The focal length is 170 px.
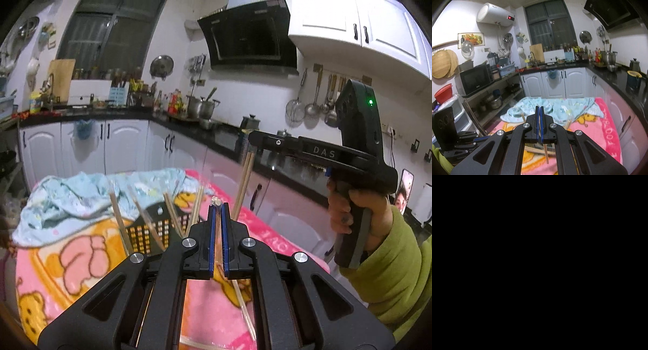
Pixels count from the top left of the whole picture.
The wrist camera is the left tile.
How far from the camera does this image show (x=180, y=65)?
1.802m

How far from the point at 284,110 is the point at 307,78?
12.01 inches

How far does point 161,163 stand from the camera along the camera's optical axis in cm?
129.7

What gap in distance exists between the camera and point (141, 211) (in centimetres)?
26.3

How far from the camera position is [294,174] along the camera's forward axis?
1.982 feet

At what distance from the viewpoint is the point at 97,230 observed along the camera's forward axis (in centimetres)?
34.5

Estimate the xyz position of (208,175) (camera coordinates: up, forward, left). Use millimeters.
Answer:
(-21, 897, 37)

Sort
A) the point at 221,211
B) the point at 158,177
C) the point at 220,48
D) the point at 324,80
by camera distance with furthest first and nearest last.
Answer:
the point at 220,48, the point at 324,80, the point at 158,177, the point at 221,211

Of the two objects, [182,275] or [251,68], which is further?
[251,68]

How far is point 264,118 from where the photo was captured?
1.205 m

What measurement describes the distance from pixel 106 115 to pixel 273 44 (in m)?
1.385

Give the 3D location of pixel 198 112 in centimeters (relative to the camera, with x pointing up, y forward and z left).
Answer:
(47.1, 127.5, 13.9)

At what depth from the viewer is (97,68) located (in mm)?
1216

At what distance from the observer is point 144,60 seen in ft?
4.999

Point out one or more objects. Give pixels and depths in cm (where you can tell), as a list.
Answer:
- pink cartoon-print blanket (81, 258)
- crumpled cloth (81, 194): 39.5 cm
- dark slotted plastic basket (158, 212): 29.9 cm
- chopsticks (244, 185)
- sleeve (391, 269)

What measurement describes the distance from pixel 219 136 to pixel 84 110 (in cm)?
125.6

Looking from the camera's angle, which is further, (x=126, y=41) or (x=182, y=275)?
(x=126, y=41)

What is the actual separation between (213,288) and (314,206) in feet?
1.431
